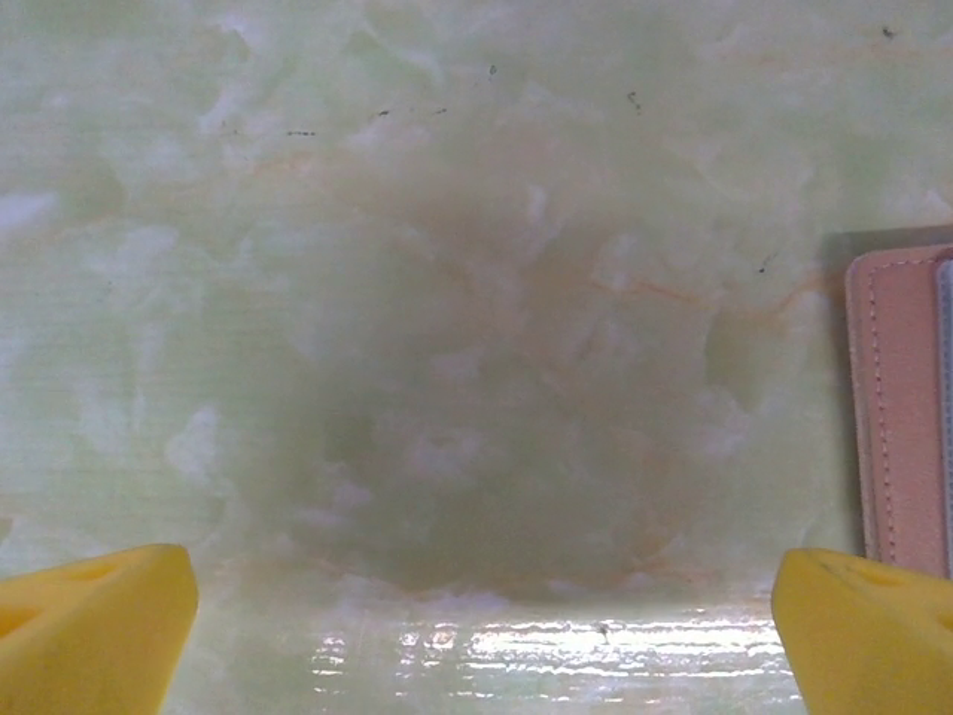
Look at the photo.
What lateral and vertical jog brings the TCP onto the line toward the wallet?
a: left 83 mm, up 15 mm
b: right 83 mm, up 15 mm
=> b
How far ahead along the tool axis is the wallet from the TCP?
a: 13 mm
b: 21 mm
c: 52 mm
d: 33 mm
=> d
